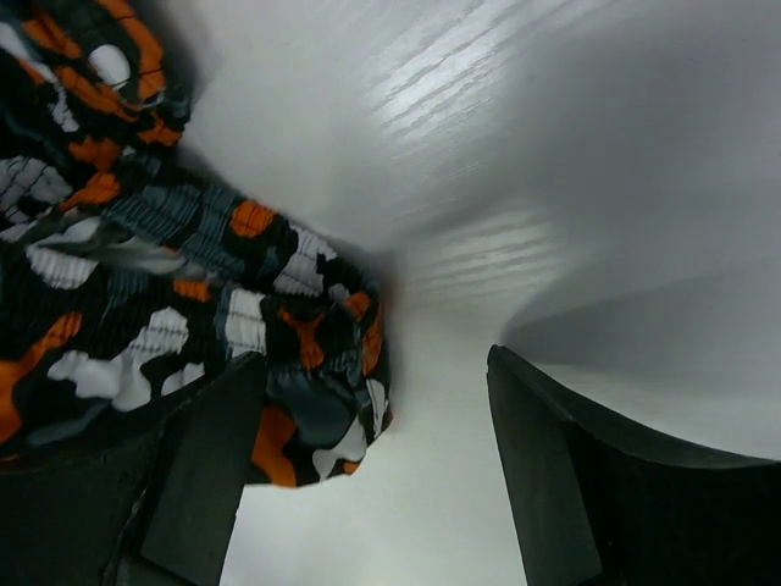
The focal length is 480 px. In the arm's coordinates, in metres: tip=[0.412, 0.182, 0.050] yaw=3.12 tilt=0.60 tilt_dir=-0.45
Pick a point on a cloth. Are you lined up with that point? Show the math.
Cloth: pixel (120, 292)
Spot straight below the gripper: (414, 317)
Offset right in the picture ≈ -0.072 m
Offset up in the picture ≈ 0.019 m
Picture right, in the arm's axes = (cos(yaw), sin(yaw)) = (cos(3.12), sin(3.12)) = (-1.000, 0.022)
Picture up, in the arm's axes = (-sin(yaw), cos(yaw)) = (-0.022, -1.000)
Move = offset right * picture right + offset up * picture up = -0.072 * (-1.000, 0.022) + 0.019 * (-0.022, -1.000) = (0.072, -0.021) m
Goal = tip + move = (0.412, 0.182) + (0.072, -0.021) = (0.484, 0.161) m
Length of the move = sqrt(0.072^2 + (-0.021)^2) = 0.075 m
Lined up (within 0.02 m)? 0.075 >= 0.02, so no
